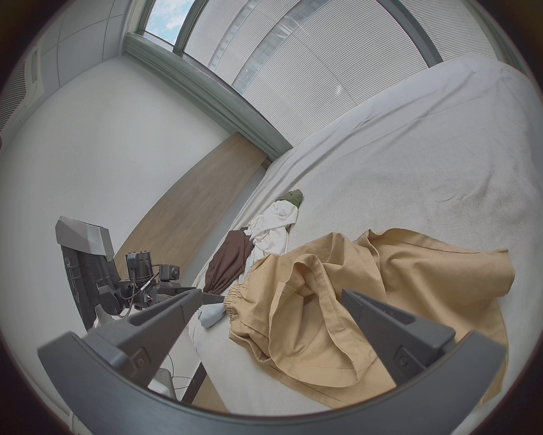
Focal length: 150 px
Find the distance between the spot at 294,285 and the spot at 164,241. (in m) 0.880
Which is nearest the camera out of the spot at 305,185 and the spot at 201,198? spot at 305,185
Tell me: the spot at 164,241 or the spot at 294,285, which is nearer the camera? spot at 294,285
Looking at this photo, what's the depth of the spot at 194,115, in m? 1.119
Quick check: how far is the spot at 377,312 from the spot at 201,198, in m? 1.047
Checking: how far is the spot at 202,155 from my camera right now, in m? 1.095
